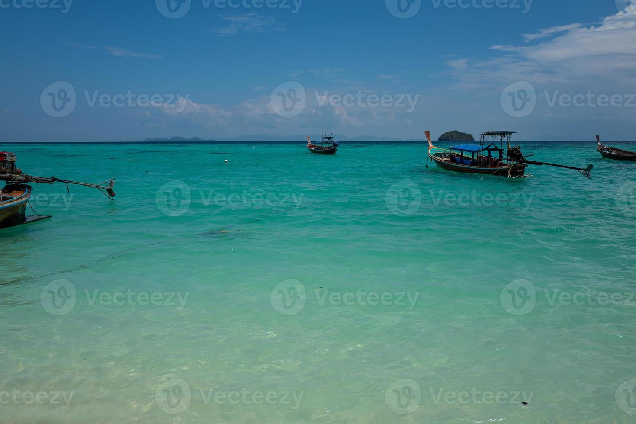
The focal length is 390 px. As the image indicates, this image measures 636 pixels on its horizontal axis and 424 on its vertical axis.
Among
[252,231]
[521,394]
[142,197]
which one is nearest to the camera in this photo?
[521,394]

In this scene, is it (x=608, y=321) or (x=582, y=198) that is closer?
(x=608, y=321)

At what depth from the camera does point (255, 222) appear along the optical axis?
1408cm

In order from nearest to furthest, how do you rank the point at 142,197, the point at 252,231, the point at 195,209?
the point at 252,231 → the point at 195,209 → the point at 142,197

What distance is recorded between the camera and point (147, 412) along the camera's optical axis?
428 centimetres

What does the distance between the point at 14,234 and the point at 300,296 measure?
10114 millimetres

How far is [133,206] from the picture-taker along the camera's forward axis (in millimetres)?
17406

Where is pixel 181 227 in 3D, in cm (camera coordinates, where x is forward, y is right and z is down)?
(1329, -470, 53)

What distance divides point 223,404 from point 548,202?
60.6ft

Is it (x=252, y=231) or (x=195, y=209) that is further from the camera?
(x=195, y=209)

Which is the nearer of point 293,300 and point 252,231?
point 293,300

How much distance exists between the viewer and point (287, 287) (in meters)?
7.98

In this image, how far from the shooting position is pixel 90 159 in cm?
5628

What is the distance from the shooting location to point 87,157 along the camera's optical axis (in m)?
59.8

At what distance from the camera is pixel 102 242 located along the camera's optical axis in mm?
11211

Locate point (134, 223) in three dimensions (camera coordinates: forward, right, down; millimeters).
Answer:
(13938, -6599, 397)

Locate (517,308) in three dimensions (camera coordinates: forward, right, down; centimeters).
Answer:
(686, 353, 171)

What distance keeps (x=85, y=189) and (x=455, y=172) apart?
26228 mm

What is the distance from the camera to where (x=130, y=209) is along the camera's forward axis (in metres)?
16.7

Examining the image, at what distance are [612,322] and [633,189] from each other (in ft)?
70.9

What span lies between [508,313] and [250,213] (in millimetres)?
11021

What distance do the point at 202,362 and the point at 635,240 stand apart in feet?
40.5

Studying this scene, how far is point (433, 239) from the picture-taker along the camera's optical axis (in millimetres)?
11641
